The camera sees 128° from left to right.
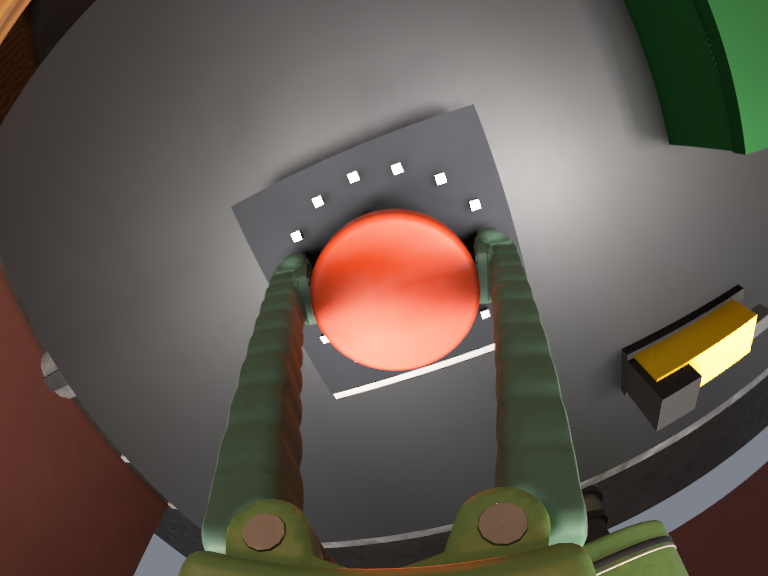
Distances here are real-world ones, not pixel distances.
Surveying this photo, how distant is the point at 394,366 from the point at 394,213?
0.310 feet

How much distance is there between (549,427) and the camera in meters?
0.07

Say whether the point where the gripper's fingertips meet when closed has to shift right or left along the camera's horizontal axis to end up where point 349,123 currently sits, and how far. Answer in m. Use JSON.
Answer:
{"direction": "left", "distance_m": 0.035}

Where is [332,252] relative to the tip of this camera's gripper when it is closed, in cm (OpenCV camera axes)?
(-3.5, -0.6, -4.8)

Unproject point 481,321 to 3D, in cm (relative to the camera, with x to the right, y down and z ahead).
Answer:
(7.4, 2.5, 25.2)

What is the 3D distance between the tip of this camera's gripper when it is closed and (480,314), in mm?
75

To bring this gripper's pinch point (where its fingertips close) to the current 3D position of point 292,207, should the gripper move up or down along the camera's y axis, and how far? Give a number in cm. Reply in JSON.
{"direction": "up", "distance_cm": 4.2}

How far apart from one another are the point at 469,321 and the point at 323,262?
91 millimetres

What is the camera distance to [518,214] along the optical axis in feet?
0.93

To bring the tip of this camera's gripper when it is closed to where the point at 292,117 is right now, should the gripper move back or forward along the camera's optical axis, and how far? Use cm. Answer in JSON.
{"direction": "forward", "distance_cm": 2.5}

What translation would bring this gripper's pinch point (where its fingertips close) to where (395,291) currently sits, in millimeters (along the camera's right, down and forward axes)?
(-1, 15, -41)

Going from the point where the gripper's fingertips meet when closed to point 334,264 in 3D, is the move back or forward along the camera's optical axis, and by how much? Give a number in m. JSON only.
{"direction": "back", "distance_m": 0.046}

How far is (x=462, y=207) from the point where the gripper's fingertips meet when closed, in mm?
62

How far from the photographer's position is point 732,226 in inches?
10.57

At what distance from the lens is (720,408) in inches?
15.13

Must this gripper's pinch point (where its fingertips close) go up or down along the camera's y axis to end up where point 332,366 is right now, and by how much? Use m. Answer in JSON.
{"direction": "down", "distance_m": 0.077}

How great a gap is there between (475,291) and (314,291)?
3.63 inches

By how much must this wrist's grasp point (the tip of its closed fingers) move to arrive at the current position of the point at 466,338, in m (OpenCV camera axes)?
(0.057, 0.052, 0.024)

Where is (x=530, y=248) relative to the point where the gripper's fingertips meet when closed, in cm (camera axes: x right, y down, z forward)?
(12.8, -2.3, 6.2)

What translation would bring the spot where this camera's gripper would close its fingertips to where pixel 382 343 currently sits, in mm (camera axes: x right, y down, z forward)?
(-8, 47, -28)
